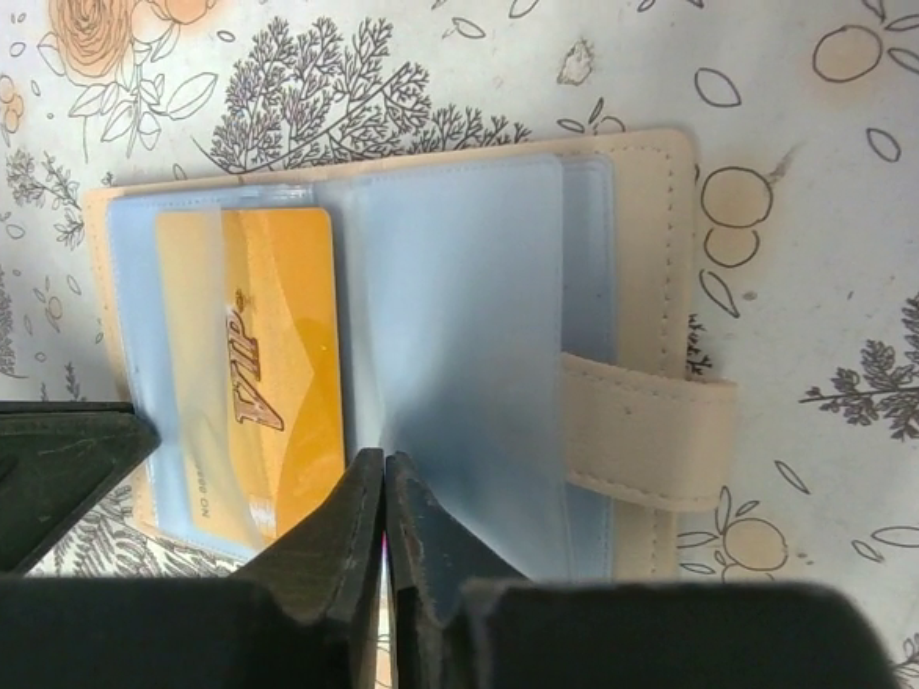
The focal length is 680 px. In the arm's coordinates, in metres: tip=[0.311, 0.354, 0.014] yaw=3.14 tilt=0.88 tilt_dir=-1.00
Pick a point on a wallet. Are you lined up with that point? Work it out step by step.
Wallet: pixel (516, 247)
Spot straight below the gripper: (405, 458)
Gap right in the image ≈ 0.027 m
Gap up in the image ≈ 0.047 m
Image right, in the arm's axes = (cos(yaw), sin(yaw)) = (cos(3.14), sin(3.14)) = (-1.000, 0.002)
Image up, in the arm's axes = (-sin(yaw), cos(yaw)) = (-0.002, -1.000)
Move = gap right * image right + gap up * image up = 0.027 * (-1.000, 0.002) + 0.047 * (-0.002, -1.000) = (-0.027, -0.047) m
Target = tip + move = (0.311, 0.354) + (-0.027, -0.047) = (0.284, 0.307) m
Length of the move = sqrt((-0.027)^2 + (-0.047)^2) = 0.054 m
Lined up (within 0.02 m)? 0.054 >= 0.02, so no
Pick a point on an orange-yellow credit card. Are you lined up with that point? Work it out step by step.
Orange-yellow credit card: pixel (257, 415)
Spot straight below the gripper: (405, 458)
Gap right in the image ≈ -0.036 m
Gap up in the image ≈ 0.009 m
Image right, in the arm's axes = (cos(yaw), sin(yaw)) = (cos(3.14), sin(3.14)) = (-1.000, 0.002)
Image up, in the arm's axes = (-sin(yaw), cos(yaw)) = (-0.002, -1.000)
Move = gap right * image right + gap up * image up = -0.036 * (-1.000, 0.002) + 0.009 * (-0.002, -1.000) = (0.036, -0.009) m
Target = tip + move = (0.311, 0.354) + (0.036, -0.009) = (0.347, 0.345) m
Length of the move = sqrt(0.036^2 + (-0.009)^2) = 0.037 m
Lined up (within 0.02 m)? 0.037 >= 0.02, so no
